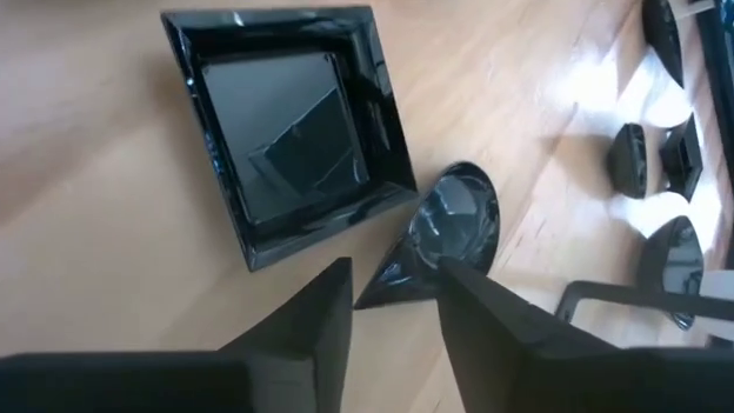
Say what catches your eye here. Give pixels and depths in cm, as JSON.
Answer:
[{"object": "large square plate", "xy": [288, 133], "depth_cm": 11.3}, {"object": "glossy teardrop plate", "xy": [447, 228], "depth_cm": 14.0}]

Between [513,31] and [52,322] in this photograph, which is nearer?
[52,322]

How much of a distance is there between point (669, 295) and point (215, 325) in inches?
8.53

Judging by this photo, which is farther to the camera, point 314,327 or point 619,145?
point 619,145

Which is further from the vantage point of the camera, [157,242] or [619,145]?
[619,145]

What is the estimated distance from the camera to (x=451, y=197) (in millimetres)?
142

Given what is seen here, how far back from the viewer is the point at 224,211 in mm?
104

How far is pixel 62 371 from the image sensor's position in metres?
0.034

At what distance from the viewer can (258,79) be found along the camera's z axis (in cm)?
10.8

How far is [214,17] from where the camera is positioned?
88mm

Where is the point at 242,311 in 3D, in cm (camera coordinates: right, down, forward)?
(-3.5, 2.9, 10.6)

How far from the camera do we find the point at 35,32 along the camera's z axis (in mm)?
80

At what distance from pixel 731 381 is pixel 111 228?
0.352ft

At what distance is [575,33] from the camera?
240 millimetres

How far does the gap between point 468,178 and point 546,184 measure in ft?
0.296

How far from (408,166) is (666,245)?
0.270 metres

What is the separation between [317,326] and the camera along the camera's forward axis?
0.064 m

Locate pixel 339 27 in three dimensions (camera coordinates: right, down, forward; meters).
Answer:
(-0.008, -0.054, 0.114)
